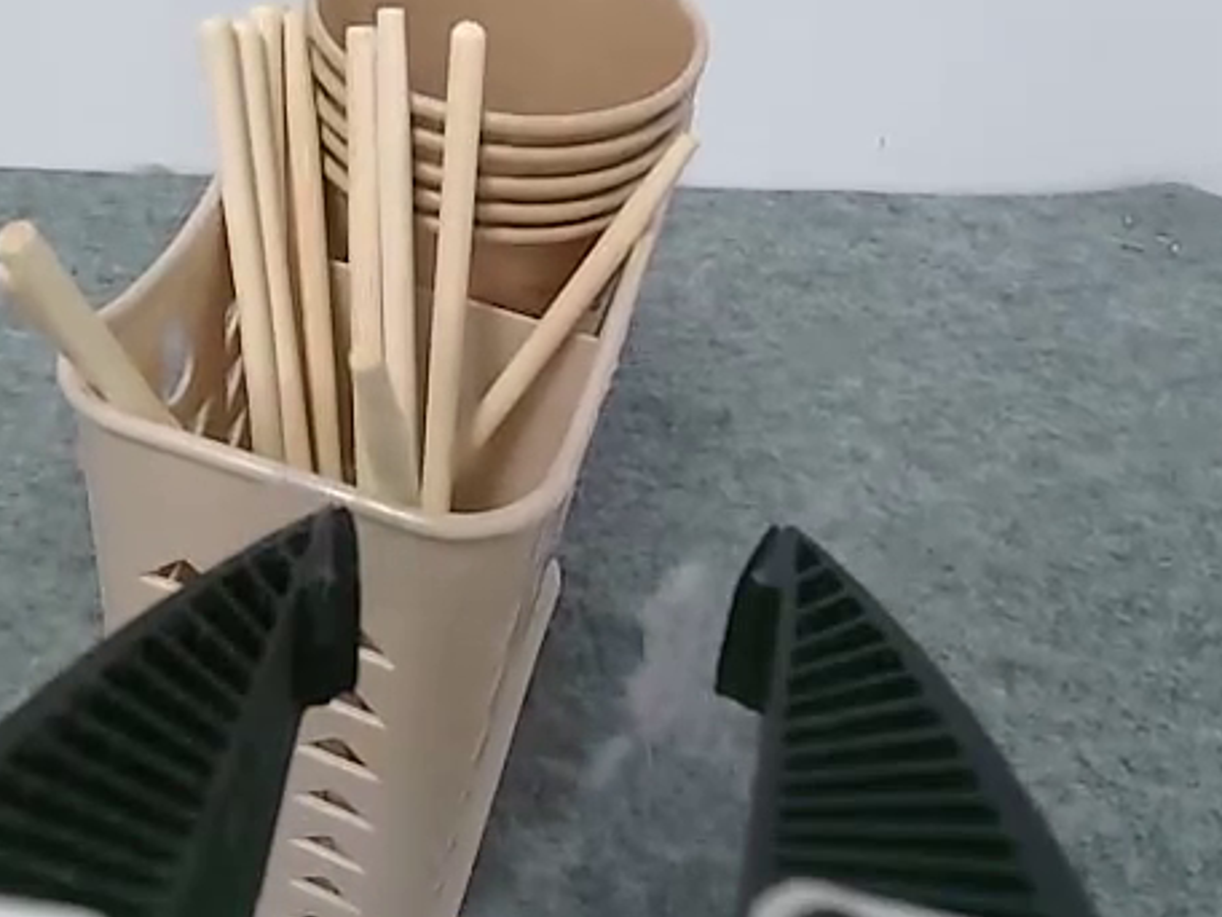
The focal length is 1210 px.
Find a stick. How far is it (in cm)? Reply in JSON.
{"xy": [649, 197], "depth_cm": 21.2}
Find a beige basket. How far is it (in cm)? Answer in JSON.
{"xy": [400, 762], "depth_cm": 19.9}
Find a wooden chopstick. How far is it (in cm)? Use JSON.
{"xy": [298, 76], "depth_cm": 21.8}
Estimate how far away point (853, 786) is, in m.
0.09
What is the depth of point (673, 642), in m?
0.34
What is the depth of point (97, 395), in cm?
17.0
